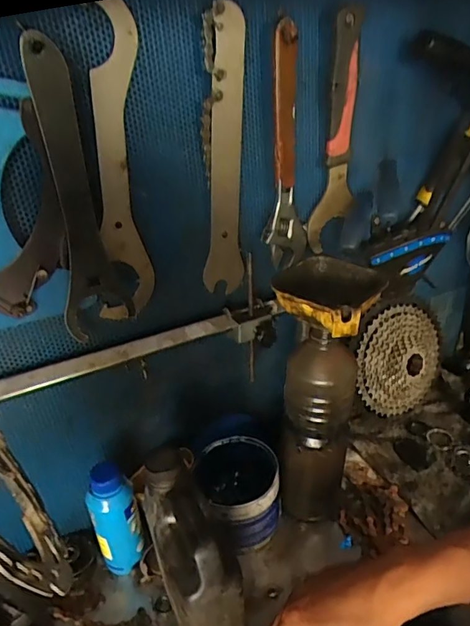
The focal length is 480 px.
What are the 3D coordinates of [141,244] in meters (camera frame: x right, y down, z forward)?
(-0.091, -0.066, 0.471)

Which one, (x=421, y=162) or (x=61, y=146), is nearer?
(x=61, y=146)

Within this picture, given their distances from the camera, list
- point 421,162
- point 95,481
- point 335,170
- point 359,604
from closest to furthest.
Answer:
point 359,604, point 95,481, point 335,170, point 421,162

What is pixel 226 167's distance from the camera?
1.562 ft

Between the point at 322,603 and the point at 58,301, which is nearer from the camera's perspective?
the point at 322,603

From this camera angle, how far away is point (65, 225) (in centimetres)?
40.6

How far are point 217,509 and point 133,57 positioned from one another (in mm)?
446

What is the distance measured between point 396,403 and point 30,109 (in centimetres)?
59.5

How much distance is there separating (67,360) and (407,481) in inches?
18.04

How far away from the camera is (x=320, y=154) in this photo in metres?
0.537

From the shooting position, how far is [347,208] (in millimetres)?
580

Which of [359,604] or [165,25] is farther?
[165,25]

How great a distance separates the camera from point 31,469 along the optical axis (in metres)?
0.506

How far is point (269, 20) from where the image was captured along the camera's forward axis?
1.441 feet

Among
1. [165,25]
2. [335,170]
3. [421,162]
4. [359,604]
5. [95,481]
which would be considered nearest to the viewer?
[359,604]

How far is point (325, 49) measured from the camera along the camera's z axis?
0.474m

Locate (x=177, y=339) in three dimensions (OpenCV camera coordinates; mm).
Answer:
(-61, 28, 504)

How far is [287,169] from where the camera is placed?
514 mm

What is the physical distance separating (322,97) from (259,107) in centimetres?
7.1

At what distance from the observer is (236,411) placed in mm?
624

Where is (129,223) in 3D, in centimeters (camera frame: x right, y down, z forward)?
(-9.9, -8.4, 45.7)

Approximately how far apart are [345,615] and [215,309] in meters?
0.315

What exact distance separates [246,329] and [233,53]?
266 millimetres
